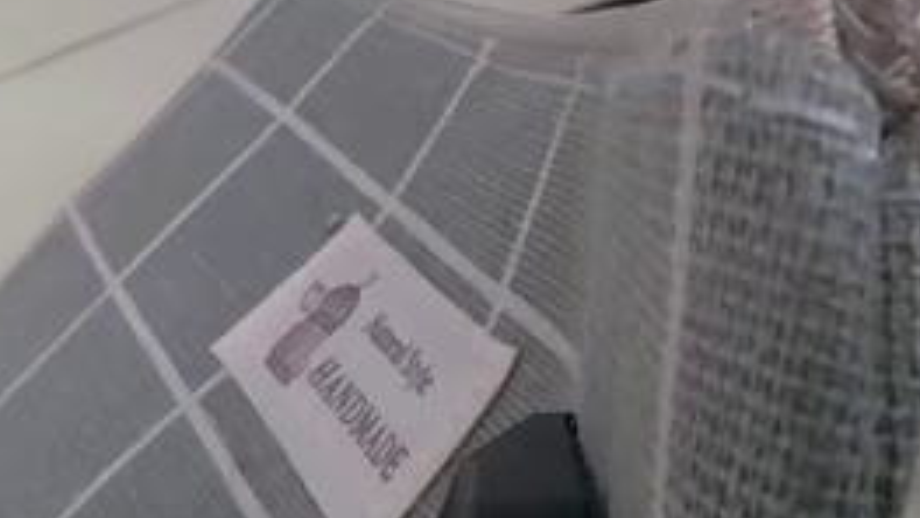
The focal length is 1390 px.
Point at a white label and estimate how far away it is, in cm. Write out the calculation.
Position in the image: (358, 362)
Opposite edges: (288, 455), (444, 299)
Size in pixels = √((444 − 288)² + (455 − 299)²) = 221 px
Real size ≈ 2.1 cm
Distance = focal length × real size ÷ size in pixels = 1390 × 2.1 ÷ 221 = 13.2 cm
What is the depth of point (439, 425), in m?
0.120
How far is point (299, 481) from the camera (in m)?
0.130
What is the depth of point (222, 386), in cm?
14.9
